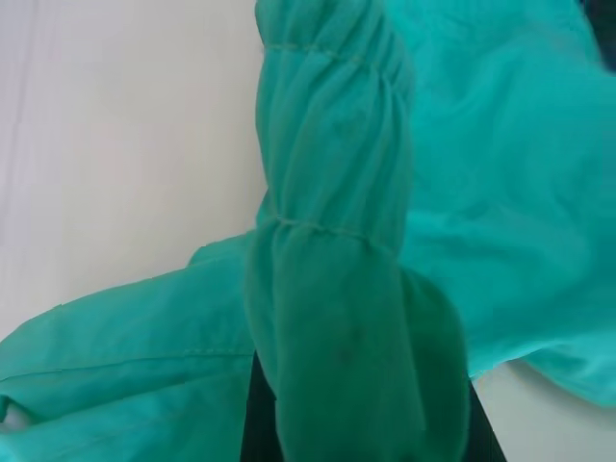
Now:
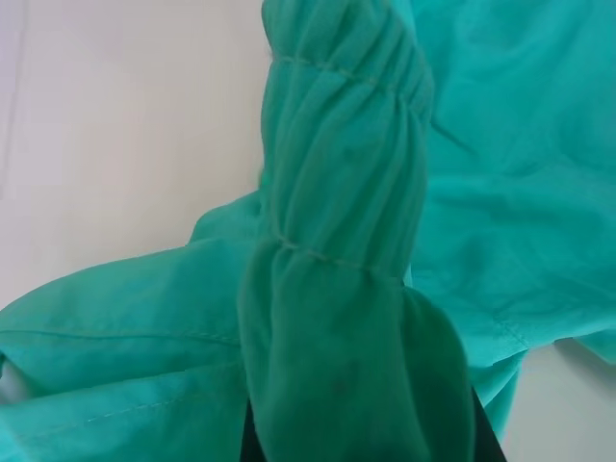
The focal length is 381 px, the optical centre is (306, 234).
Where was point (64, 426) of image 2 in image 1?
[69, 445]
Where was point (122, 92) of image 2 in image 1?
[117, 135]
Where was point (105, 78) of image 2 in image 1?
[101, 122]
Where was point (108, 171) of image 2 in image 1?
[104, 209]
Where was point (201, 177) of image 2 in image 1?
[190, 214]
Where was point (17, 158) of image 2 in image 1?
[19, 197]
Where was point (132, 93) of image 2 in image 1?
[126, 136]
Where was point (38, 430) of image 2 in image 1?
[46, 449]
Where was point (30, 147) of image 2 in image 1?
[30, 187]
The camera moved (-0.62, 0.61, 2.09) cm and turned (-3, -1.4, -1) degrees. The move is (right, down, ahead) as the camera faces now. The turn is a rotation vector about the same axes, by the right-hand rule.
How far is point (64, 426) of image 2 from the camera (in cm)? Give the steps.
Same point in image 1: (69, 445)
Lens distortion: small
Without the rotation = (69, 445) rotated by (3, 1.4, 1) degrees = (84, 413)
Shift in x = 84 - 64 = 20 px
Pixels from centre = 84 - 306 = -222 px
Depth = (focal length * move right - pixels from centre * move ahead) / shift = (381 * (-0.62) - (-222) * 2.09) / 20 = (-236.22 - (-463.98)) / 20 = 227.76 / 20 = 11.4 cm
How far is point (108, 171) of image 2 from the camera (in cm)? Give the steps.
Same point in image 1: (104, 209)
Lens distortion: small
Without the rotation = (104, 209) rotated by (3, 1.4, 1) degrees = (115, 186)
Shift in y = 186 - 171 = 15 px
Pixels from centre = 186 - 234 = -48 px
Depth = (focal length * move down - pixels from centre * move ahead) / shift = (381 * 0.61 - (-48) * 2.09) / 15 = (232.41 - (-100.32)) / 15 = 332.73 / 15 = 22.2 cm
